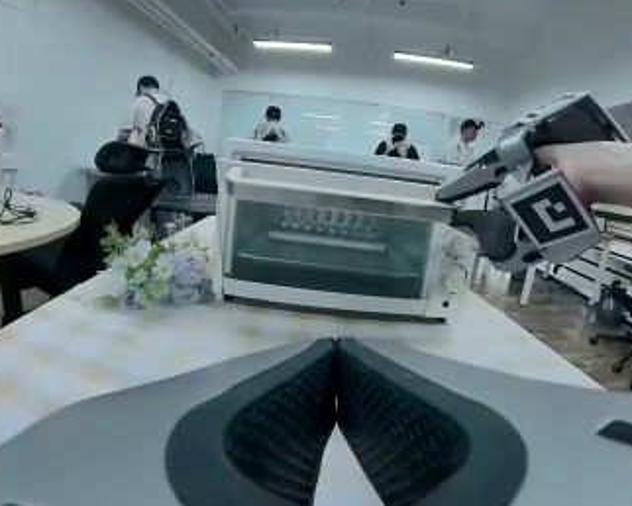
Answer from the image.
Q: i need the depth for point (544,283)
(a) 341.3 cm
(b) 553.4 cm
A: (a)
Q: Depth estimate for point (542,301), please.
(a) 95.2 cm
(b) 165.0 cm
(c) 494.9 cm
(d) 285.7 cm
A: (d)
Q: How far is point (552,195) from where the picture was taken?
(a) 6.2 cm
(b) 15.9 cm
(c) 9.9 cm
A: (b)
